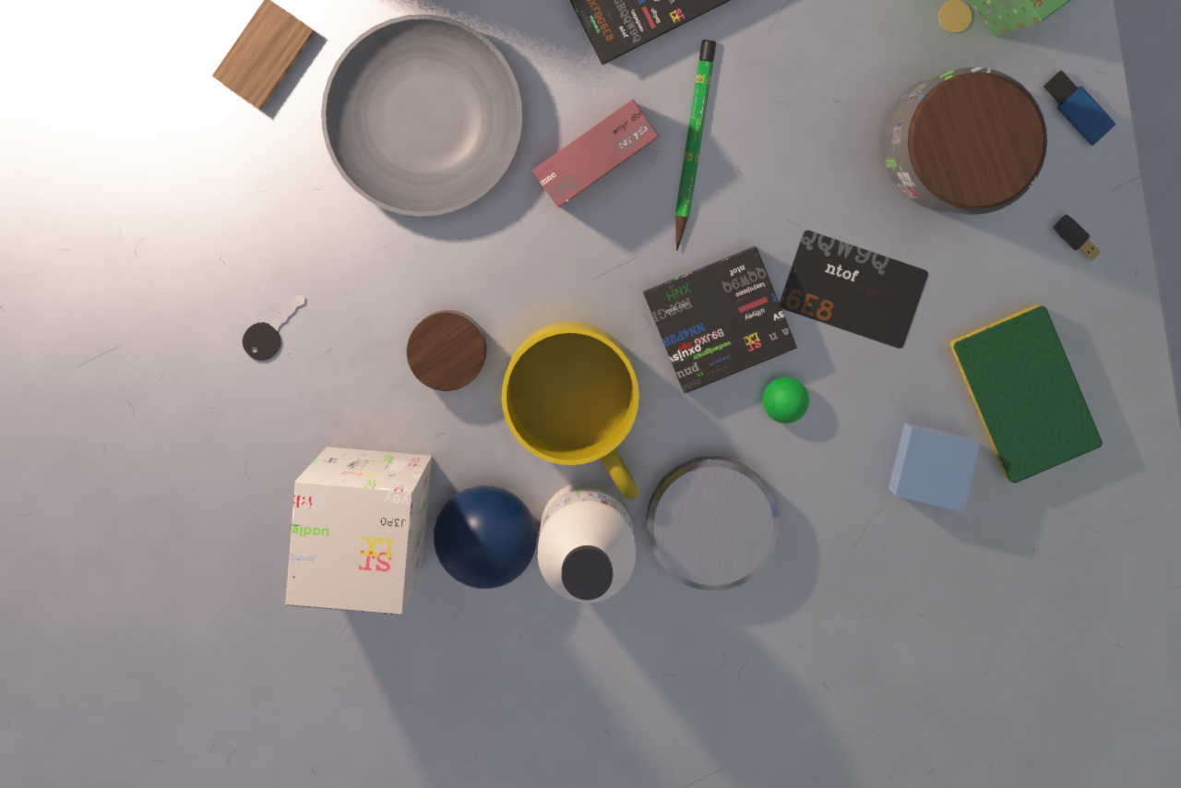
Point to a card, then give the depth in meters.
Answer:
[853,289], 1.962 meters

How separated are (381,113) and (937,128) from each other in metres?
0.370

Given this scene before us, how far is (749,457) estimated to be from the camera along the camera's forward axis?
1970mm

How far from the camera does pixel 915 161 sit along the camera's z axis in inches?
71.58

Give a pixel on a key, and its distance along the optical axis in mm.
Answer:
(268, 333), 1960 mm

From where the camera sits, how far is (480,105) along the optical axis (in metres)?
1.948

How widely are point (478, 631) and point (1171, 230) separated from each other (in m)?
1.157

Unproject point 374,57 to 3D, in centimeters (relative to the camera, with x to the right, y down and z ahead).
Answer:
(-13.9, -21.6, 193.7)

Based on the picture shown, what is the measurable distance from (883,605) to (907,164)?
1.025 feet

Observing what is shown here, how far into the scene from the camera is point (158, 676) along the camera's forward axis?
1.980 metres

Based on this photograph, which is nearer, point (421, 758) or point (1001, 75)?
point (1001, 75)

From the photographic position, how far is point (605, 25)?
191.5 centimetres

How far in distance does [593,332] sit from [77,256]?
1.143ft

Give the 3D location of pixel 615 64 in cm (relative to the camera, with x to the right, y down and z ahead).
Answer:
(1.6, -21.3, 195.1)

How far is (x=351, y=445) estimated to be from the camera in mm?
1969

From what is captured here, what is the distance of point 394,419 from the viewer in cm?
196.8

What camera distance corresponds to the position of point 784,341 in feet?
6.348
